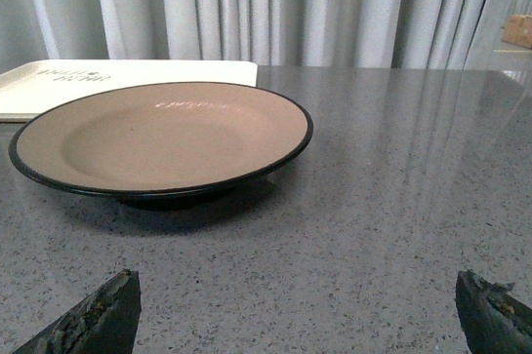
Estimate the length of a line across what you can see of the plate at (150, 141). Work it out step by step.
Physical size ≈ 21.1 cm
Opposite edges: (9, 152), (311, 129)
Size in pixels = √((311 − 9)² + (152 − 129)²) = 303 px
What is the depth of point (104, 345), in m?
0.081
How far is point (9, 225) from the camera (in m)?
0.269
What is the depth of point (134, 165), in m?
0.320
